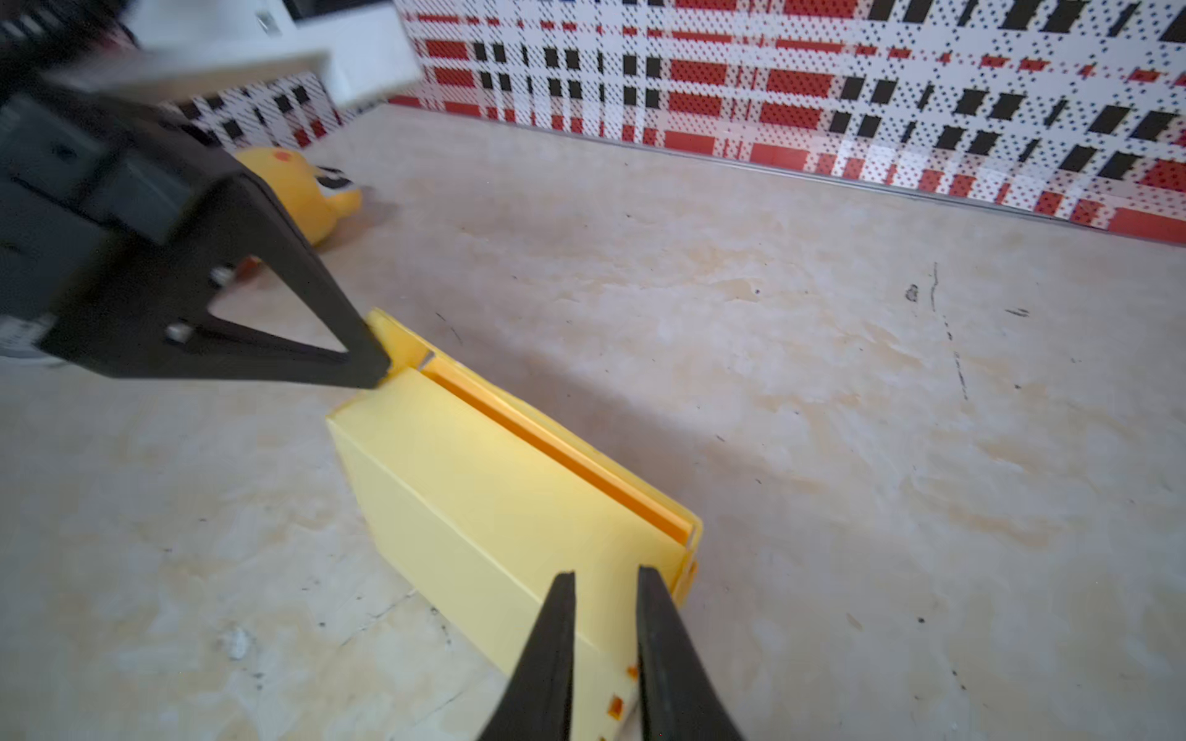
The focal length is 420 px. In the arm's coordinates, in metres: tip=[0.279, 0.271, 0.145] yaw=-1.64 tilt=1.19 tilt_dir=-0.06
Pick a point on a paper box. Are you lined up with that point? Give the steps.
Paper box: at (514, 495)
Spot straight below the gripper: (600, 630)
Error right in the picture ≈ -0.030 m
Error up in the picture ≈ 0.039 m
Picture right, in the arm's axes = (cos(yaw), sin(yaw)) = (cos(-1.64), sin(-1.64)) = (-0.069, -0.998)
Picture up, in the arm's axes = (-sin(yaw), cos(yaw)) = (0.998, -0.069)
Move = error right × picture right + error up × picture up = -0.030 × (-0.069, -0.998) + 0.039 × (0.998, -0.069) = (0.041, 0.027) m
New position = tip + move = (0.279, 0.271) + (0.041, 0.027) = (0.320, 0.298) m
Length of the move = √(0.041² + 0.027²) = 0.049 m
Lined up (within 0.02 m)? 0.049 ≥ 0.02, so no
